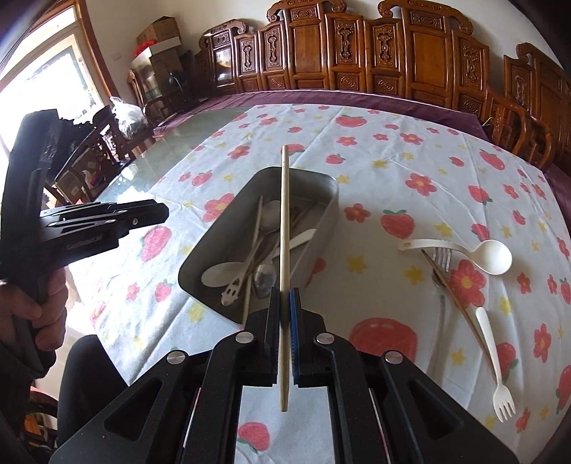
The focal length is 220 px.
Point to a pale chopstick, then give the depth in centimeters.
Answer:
[284, 228], 14.6 centimeters

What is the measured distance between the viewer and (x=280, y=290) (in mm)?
125

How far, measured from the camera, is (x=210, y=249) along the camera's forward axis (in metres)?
0.261

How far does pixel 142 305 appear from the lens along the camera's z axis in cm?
26.8

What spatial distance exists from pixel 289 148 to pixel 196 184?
0.689 ft

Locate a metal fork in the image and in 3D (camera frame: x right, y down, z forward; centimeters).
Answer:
[441, 264], at (19.0, 2.9, 21.6)

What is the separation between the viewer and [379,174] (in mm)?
338

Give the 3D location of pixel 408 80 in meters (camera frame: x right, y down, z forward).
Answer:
(0.646, -0.832, 0.773)

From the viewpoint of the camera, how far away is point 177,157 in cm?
55.1

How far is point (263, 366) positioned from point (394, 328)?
0.595ft

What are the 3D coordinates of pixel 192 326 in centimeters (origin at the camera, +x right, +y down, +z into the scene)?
(-11.2, 10.4, 23.8)

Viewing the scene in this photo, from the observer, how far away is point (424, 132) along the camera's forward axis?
1.334 feet

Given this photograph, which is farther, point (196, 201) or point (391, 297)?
point (196, 201)

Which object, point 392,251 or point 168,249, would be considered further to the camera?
point 168,249

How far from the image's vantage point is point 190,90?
1390mm

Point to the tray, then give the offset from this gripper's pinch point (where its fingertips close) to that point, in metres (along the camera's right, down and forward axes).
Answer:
(200, 257), offset (-0.101, -0.017, 0.120)

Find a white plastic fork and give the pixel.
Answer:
(494,364)

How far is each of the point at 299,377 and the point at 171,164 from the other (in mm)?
624

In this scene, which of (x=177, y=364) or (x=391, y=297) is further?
(x=391, y=297)

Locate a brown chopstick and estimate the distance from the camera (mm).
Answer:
(460, 307), 180 mm

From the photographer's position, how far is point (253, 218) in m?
0.321

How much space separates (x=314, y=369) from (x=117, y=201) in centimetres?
67.5

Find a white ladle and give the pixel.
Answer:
[489,257]
